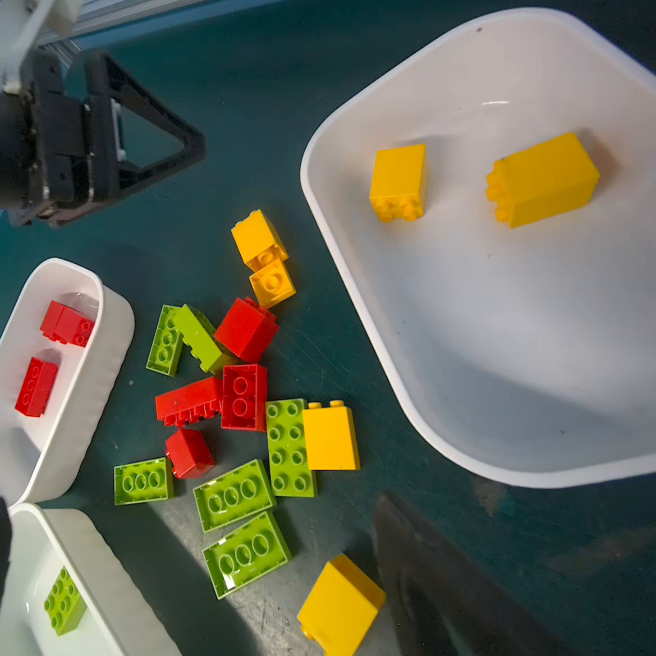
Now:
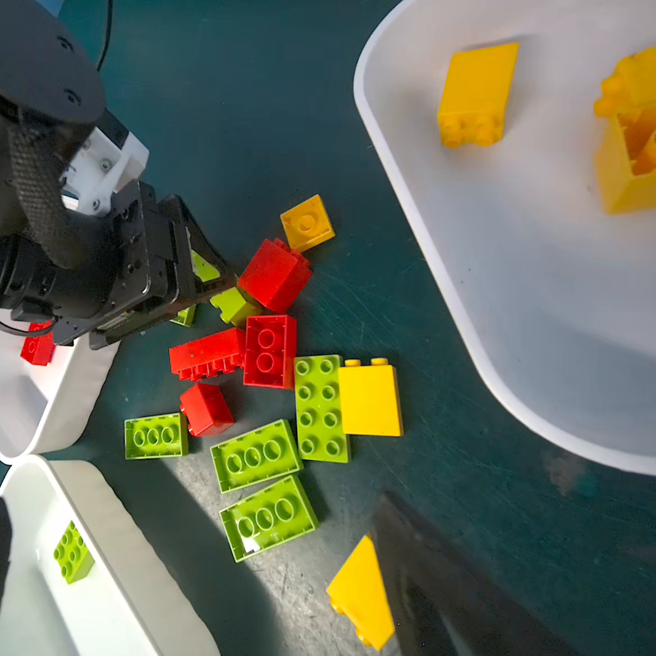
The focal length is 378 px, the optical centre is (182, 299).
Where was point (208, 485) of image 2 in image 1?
[192, 526]
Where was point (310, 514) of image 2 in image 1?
[283, 547]
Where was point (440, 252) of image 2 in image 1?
[370, 311]
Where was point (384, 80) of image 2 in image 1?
[326, 171]
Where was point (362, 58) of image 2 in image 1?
[306, 153]
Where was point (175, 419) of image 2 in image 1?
[161, 463]
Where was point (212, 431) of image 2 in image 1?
[194, 474]
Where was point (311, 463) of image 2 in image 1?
[282, 499]
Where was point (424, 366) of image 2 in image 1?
[374, 406]
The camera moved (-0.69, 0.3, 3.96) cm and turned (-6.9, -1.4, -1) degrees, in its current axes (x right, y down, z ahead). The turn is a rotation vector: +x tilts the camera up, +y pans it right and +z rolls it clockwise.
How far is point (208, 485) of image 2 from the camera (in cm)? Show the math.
Match in image 1: (192, 526)
Lens distortion: small, but non-square pixels can throw off triangulation
Depth ≈ 29.8 cm
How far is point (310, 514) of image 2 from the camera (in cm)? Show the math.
Match in image 1: (283, 547)
Lens distortion: small, but non-square pixels can throw off triangulation
Depth ≈ 23.9 cm
